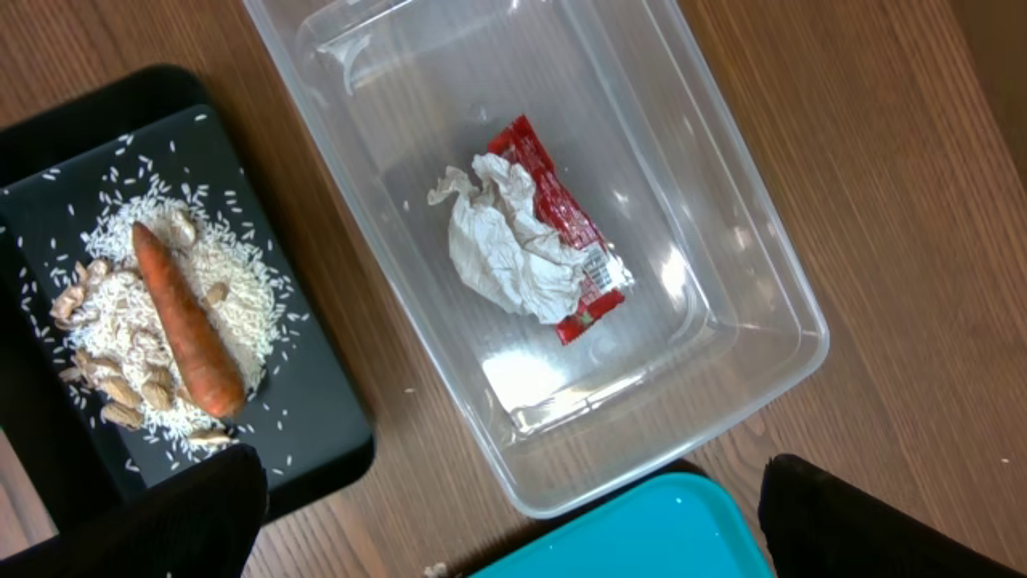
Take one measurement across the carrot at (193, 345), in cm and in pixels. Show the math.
Physical size ≈ 12.2 cm
Opposite edges: (133, 240), (233, 415)
Size in the image = √((233 - 133)² + (415 - 240)²) = 202 px
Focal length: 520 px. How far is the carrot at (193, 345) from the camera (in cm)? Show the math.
Distance from the camera = focal length × physical size / size in the image = 520 × 12.2 / 202 = 31.4 cm
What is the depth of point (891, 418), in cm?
38.7
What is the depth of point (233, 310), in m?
0.334
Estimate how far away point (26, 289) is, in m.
0.328
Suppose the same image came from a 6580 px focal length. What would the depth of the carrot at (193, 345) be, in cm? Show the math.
Distance from the camera = focal length × physical size / size in the image = 6580 × 12.2 / 202 = 397.4 cm
